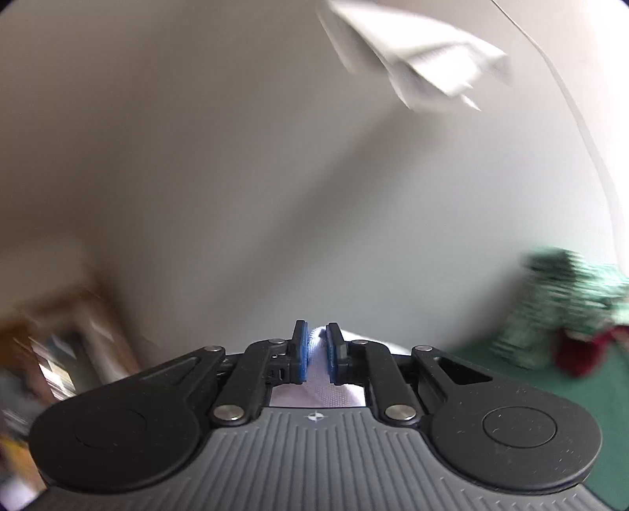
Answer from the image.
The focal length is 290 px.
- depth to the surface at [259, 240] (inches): 40.1
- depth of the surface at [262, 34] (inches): 29.7
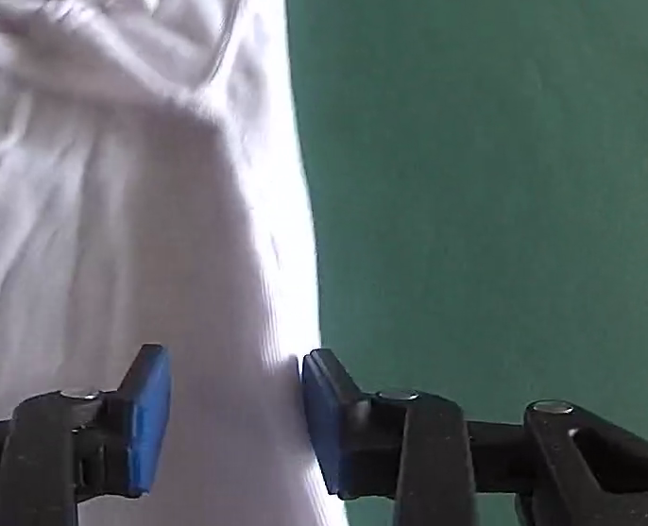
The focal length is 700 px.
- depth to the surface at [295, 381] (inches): 6.1
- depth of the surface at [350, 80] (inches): 10.6
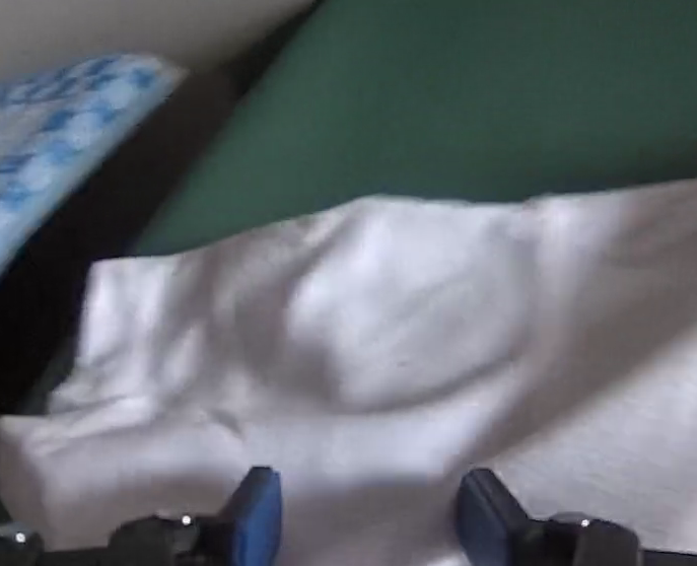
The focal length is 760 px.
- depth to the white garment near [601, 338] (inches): 7.3
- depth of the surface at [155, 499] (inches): 6.7
